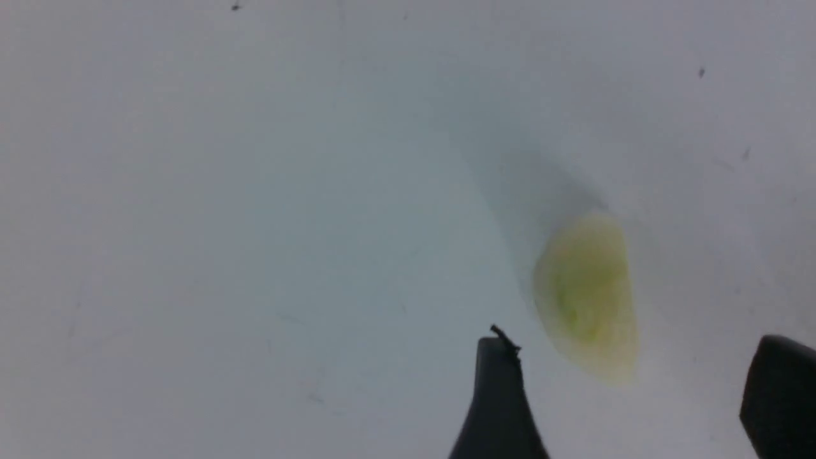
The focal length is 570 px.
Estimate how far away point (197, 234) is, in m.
0.20
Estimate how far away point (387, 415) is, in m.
0.20
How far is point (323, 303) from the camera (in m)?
0.20
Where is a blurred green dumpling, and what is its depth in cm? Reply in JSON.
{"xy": [586, 296], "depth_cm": 21.5}
